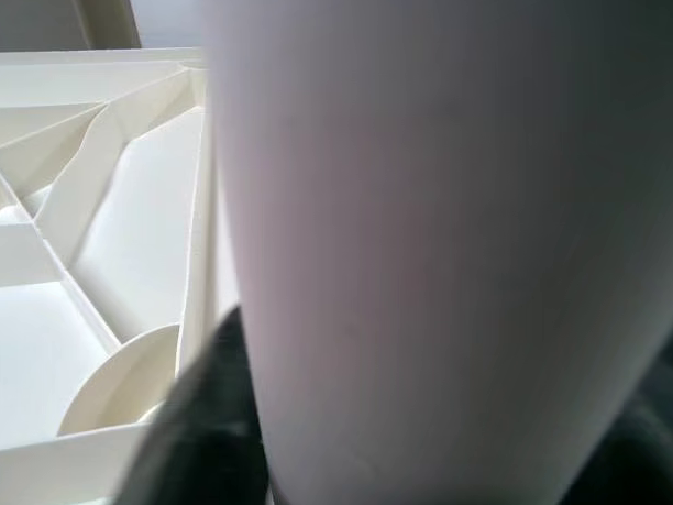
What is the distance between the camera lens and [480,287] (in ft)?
0.146

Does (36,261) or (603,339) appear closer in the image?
(603,339)

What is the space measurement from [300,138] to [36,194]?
9.49 inches

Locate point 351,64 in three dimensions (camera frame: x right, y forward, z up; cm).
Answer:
(0.1, 3.8, 1.6)

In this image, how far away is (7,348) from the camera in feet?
0.498

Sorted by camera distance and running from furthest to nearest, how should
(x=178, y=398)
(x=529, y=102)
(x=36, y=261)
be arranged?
(x=36, y=261), (x=178, y=398), (x=529, y=102)

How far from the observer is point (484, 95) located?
0.120 ft

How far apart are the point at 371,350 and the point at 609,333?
0.028 m

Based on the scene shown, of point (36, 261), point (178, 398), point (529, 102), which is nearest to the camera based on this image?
point (529, 102)

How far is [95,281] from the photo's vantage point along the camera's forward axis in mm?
180

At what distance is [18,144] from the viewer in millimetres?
239

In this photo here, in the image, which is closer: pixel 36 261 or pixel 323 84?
pixel 323 84

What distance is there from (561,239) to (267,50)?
0.111ft

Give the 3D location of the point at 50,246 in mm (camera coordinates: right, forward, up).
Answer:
(-122, 189, 2)

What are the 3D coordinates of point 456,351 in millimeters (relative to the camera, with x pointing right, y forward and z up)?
(13, 48, -11)

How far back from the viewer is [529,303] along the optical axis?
0.046 m

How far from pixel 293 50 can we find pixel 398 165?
0.014m

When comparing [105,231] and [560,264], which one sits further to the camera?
[105,231]

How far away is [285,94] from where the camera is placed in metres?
0.042

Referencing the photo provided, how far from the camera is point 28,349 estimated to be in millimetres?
151

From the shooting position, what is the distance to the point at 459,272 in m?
0.043
